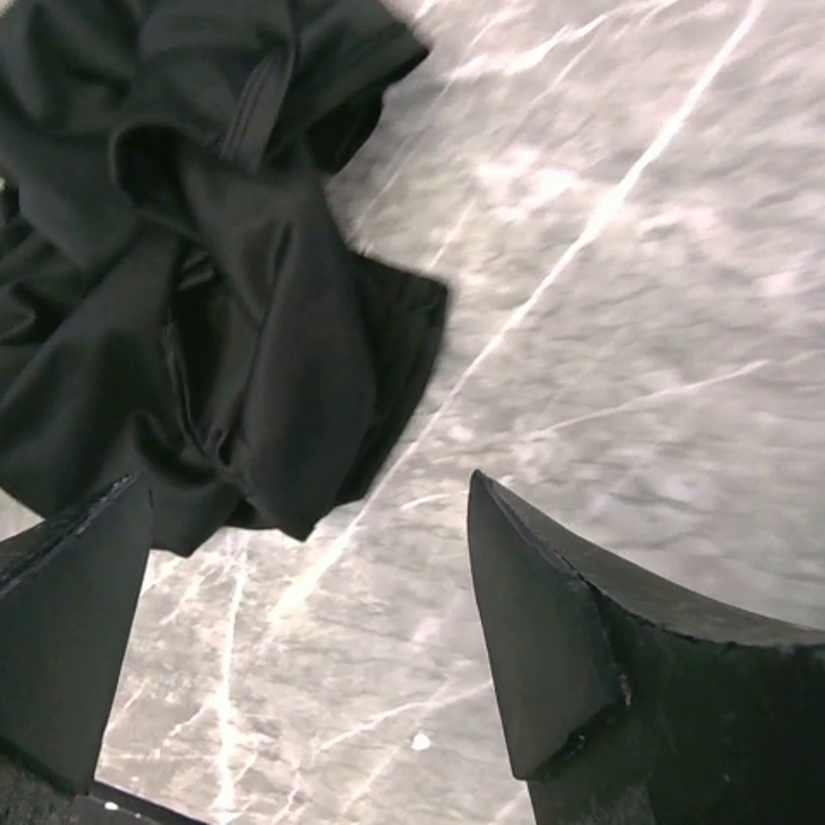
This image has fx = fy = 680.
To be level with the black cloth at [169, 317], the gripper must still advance 3.8 inches.
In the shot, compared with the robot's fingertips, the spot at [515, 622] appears lower.
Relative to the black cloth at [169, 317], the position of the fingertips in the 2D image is lower.
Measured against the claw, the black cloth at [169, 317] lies left.
